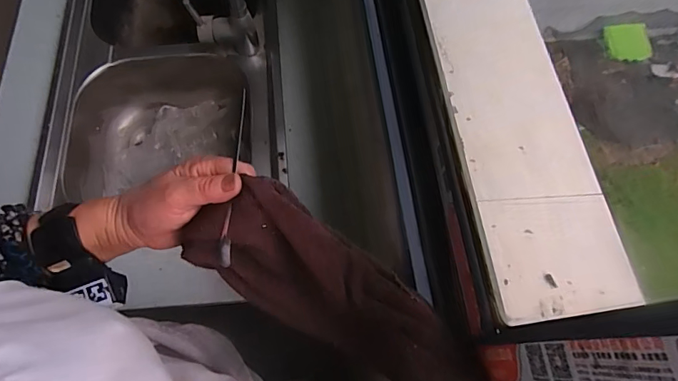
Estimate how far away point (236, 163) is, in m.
0.34
